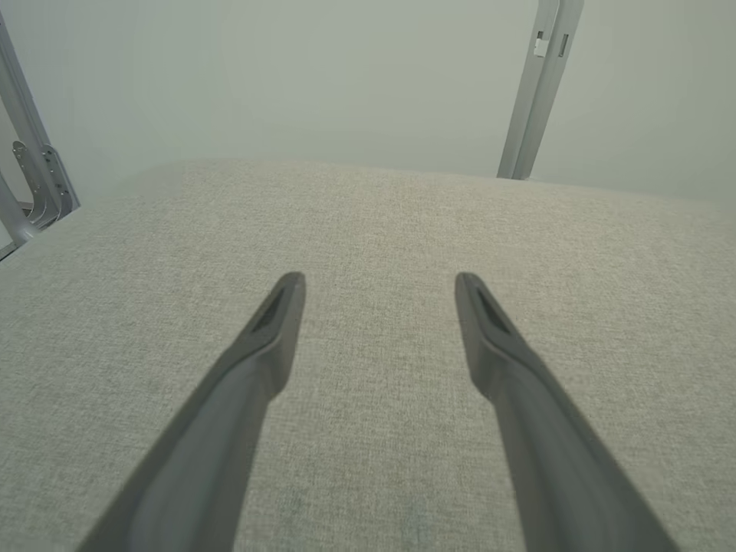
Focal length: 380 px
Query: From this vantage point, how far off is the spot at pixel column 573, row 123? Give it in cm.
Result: 68.3 cm
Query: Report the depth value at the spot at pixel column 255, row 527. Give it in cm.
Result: 15.5 cm
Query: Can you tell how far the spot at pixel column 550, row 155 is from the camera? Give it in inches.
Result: 28.6 in
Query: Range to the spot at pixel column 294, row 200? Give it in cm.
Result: 35.8 cm
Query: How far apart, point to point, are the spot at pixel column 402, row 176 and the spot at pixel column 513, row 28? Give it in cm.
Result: 39.4 cm
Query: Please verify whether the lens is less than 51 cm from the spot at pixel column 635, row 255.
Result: yes
